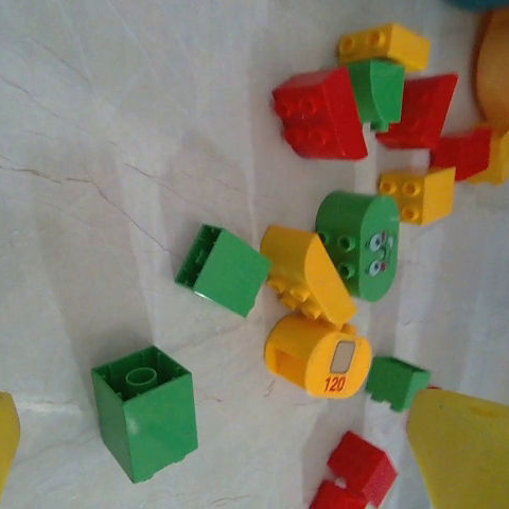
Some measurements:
The green block at pixel (143, 389) sits, compared with the yellow curved brick at pixel (305, 280), to the left in the photo.
the way the green lego at pixel (357, 225) has to move sideways to be horizontally centred in the shot: left.
The green block at pixel (143, 389) lies, in relation to the small green brick at pixel (376, 80), on the left side of it in the image.
The green block at pixel (143, 389) is the target; the vertical direction the small green brick at pixel (376, 80) needs to travel in the image is down.
In image terms, the vertical direction the green lego at pixel (357, 225) must move to reach the small green brick at pixel (376, 80) is up.
Considering only the image's vertical axis, the way the yellow curved brick at pixel (305, 280) lies from the green block at pixel (143, 389) is up.
